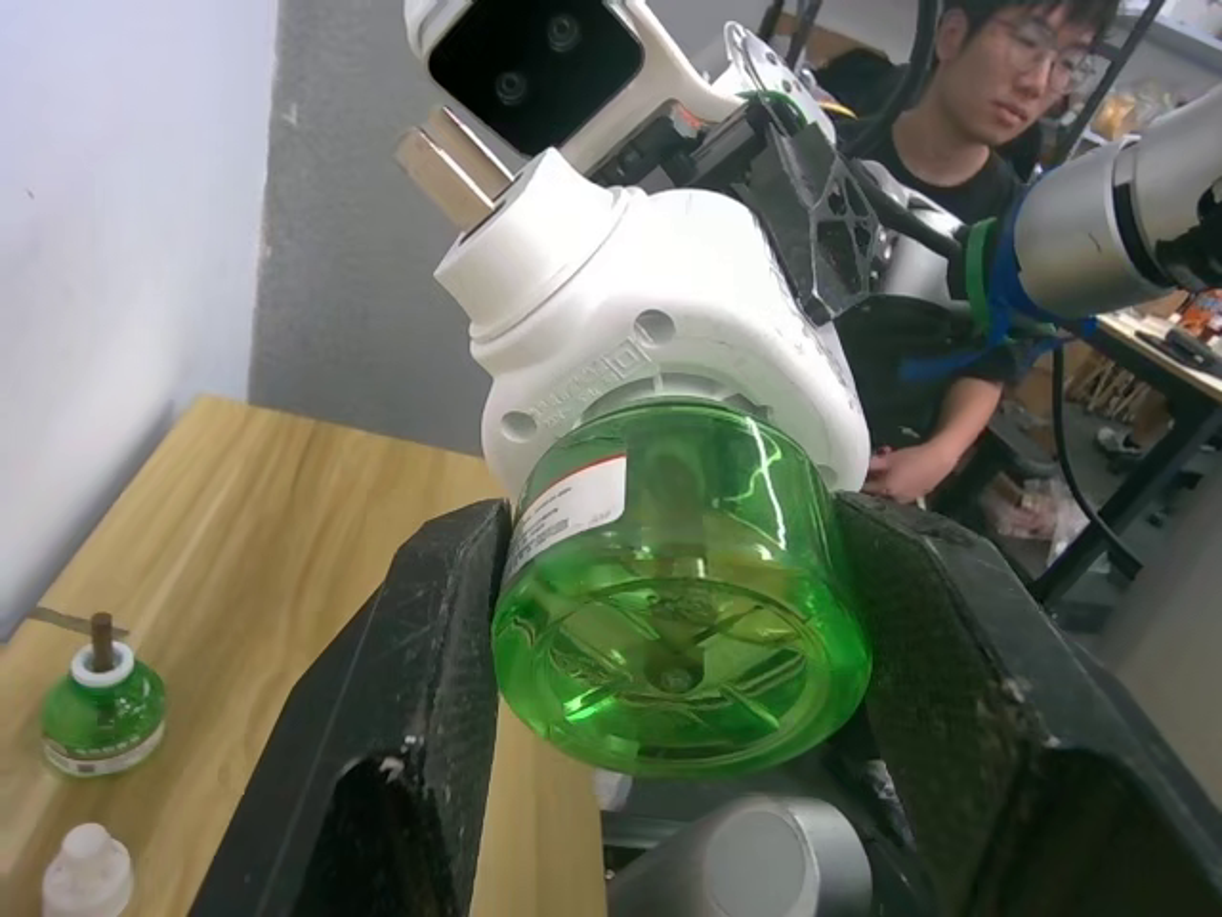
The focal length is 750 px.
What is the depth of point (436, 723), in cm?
6.1
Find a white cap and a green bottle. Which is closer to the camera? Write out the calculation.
White cap: at (86, 879), depth ≈ 21.2 cm
Green bottle: at (676, 631), depth ≈ 8.3 cm
Comparison: 8.3 < 21.2
Closer to the camera: green bottle
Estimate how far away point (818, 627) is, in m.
0.080
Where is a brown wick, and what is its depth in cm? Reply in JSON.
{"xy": [100, 625], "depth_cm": 23.9}
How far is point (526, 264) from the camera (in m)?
0.103
